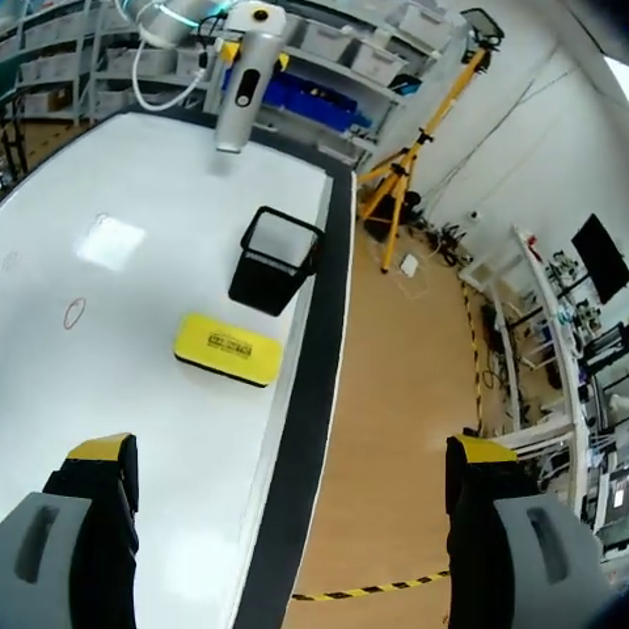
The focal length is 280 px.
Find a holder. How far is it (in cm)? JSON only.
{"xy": [274, 261], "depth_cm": 26.1}
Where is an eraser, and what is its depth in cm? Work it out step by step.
Location: (228, 349)
Endpoints: (176, 331), (280, 368)
Apparent size = √((280 - 176)² + (368 - 331)²) = 110 px
True size ≈ 11.4 cm
Depth = focal length · true size / apparent size = 280 · 11.4 / 110 = 29.0 cm
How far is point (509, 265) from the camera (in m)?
1.930
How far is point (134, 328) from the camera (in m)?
0.273
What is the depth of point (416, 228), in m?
2.264
